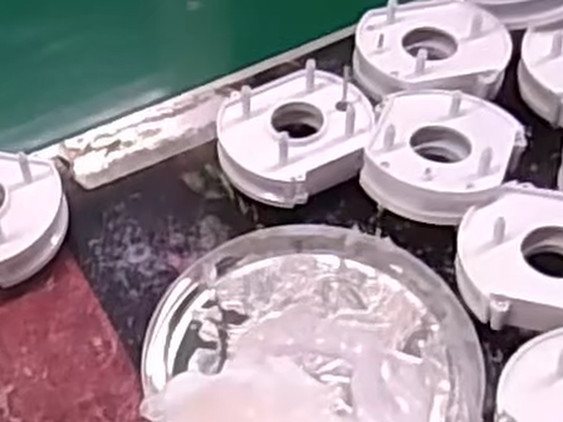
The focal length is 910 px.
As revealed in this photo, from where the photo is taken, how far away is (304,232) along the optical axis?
402 millimetres

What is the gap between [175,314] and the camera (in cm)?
38.2

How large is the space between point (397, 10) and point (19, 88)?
526mm

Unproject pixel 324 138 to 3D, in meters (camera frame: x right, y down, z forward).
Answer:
(0.019, -0.032, 0.414)

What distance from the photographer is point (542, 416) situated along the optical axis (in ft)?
1.065

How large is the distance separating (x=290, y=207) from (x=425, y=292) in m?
0.069

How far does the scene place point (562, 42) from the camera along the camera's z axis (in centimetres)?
44.5

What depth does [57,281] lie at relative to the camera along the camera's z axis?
397 mm

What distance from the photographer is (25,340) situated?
1.237 feet

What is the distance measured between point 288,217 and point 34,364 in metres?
0.132

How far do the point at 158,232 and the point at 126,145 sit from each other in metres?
0.059

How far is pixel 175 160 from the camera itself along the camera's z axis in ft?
1.455

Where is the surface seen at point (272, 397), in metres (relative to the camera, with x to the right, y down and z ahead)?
(-0.004, 0.068, 0.336)

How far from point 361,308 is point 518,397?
0.263ft

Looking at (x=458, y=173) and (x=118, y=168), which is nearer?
(x=458, y=173)

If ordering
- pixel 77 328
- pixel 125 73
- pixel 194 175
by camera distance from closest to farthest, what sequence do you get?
1. pixel 77 328
2. pixel 194 175
3. pixel 125 73

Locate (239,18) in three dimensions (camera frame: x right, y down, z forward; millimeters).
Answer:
(-43, -191, 905)

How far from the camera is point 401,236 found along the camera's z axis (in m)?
0.418

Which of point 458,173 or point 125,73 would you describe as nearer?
point 458,173

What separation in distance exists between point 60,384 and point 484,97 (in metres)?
0.235

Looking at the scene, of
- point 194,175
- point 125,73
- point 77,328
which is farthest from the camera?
point 125,73

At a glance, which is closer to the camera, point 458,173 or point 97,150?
point 458,173

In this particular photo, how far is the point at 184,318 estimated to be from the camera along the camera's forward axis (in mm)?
382
